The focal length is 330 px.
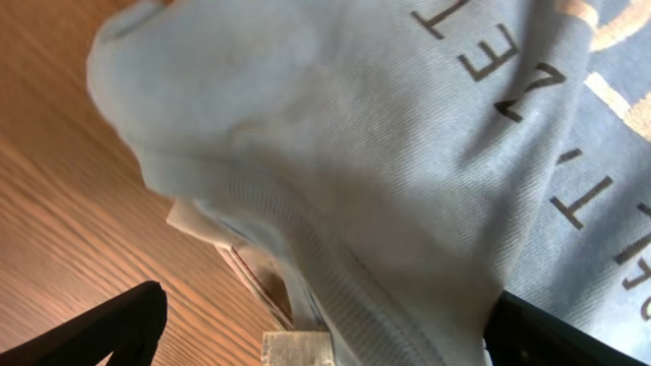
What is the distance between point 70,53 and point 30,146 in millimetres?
65

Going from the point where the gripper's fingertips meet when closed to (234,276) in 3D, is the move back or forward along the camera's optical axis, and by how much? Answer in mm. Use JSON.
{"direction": "forward", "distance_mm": 157}

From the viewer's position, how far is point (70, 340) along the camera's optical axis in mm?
63

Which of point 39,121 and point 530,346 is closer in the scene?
point 530,346

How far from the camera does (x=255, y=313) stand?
262 mm

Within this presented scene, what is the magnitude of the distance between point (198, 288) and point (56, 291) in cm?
9.4

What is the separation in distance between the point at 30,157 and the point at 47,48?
6.9cm

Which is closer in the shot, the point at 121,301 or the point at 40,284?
the point at 121,301

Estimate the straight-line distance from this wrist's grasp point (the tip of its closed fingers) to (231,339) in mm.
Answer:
202

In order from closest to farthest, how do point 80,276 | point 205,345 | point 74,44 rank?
point 74,44
point 80,276
point 205,345

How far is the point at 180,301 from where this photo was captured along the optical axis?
24.7cm

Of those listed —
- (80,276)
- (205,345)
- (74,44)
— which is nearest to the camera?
(74,44)

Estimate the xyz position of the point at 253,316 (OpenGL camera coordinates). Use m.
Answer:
(-0.058, -0.106, -0.262)

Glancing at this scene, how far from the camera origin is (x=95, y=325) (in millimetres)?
71

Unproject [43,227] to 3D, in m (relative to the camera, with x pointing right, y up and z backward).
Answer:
(-0.189, -0.029, -0.218)

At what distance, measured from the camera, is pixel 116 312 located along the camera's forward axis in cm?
7.6

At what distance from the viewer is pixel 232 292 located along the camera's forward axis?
0.254 metres

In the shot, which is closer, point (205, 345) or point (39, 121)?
point (39, 121)

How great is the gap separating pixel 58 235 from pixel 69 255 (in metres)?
0.016

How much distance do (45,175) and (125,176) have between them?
0.048 meters

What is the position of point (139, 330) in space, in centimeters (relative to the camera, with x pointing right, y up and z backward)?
(-4.8, -3.8, -8.4)

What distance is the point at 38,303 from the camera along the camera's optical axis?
225mm

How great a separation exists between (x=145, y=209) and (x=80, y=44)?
4.43 inches

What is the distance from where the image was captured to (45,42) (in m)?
0.202

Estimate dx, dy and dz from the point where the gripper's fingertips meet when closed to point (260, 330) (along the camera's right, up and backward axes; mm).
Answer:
(-52, -85, -170)

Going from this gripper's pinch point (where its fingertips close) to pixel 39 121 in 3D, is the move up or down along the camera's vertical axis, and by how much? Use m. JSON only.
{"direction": "up", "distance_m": 0.073}

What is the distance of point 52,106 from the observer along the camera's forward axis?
20.8 centimetres
